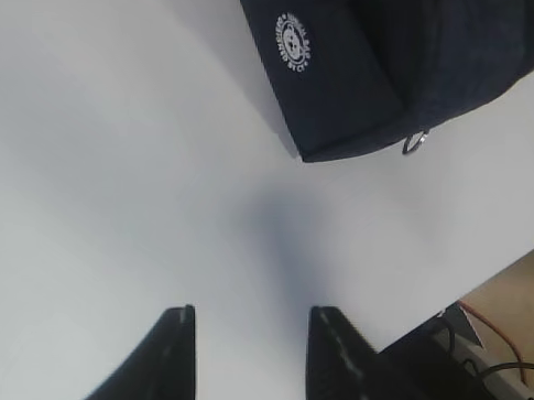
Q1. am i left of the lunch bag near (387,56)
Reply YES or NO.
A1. YES

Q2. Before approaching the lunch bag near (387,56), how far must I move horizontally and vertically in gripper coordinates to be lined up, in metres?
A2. 0.06 m right, then 0.05 m up

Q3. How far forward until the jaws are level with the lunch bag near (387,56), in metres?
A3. roughly 0.17 m

